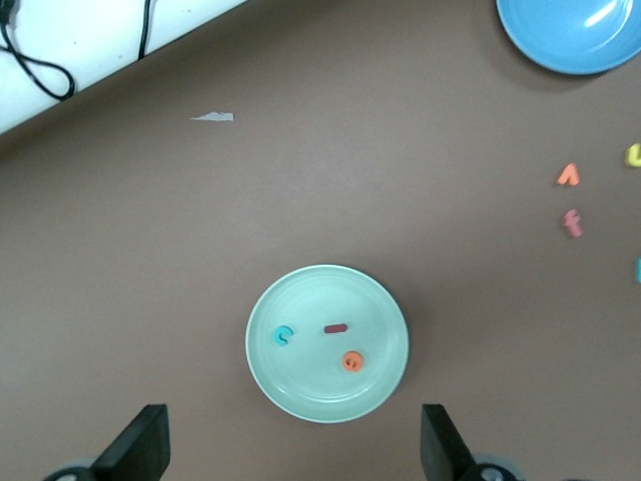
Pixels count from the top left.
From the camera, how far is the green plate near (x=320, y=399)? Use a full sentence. The z-distance from the camera to the green plate near (x=320, y=399) is 53.3 cm.
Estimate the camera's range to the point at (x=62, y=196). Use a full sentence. Seen from the camera, the point at (x=62, y=196) lies at a depth of 54.7 cm.
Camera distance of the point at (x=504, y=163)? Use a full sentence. From the lens, the point at (x=504, y=163) is about 52.0 cm away.
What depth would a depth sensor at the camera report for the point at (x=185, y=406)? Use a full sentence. The distance between the camera and the point at (x=185, y=406) comes out to 55.1 cm.
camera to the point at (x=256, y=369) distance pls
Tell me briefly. The scene depth at the point at (x=256, y=369) is 52.4 cm.
